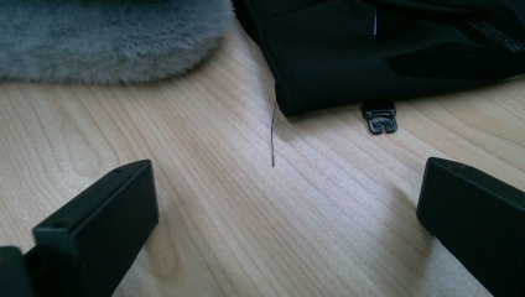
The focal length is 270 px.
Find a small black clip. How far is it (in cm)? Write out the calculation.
Location: (378, 111)
Endpoints: (366, 119), (394, 117)
Apparent span = √((394 - 366)² + (119 - 117)²) = 28 px
True span ≈ 1.2 cm
Depth = focal length × true span / apparent span = 270 × 1.2 / 28 = 11.6 cm
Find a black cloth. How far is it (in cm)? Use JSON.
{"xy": [354, 52], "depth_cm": 11.9}
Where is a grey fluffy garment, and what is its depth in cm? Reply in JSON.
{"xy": [92, 41], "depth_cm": 11.2}
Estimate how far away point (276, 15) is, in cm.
12.4
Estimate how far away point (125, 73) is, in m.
0.12
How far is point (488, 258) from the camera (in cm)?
6.2
